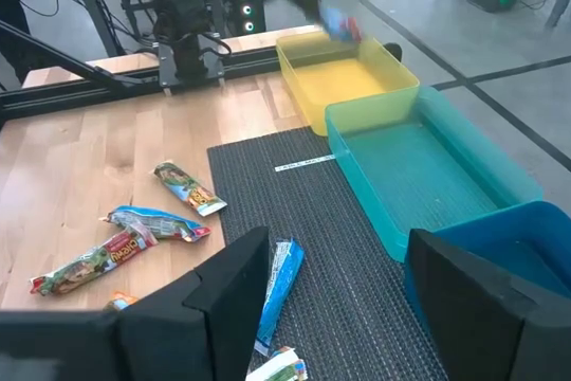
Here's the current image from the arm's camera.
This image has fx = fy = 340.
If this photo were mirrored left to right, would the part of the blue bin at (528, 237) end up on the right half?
No

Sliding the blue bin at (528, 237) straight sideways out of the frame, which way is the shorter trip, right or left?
Right

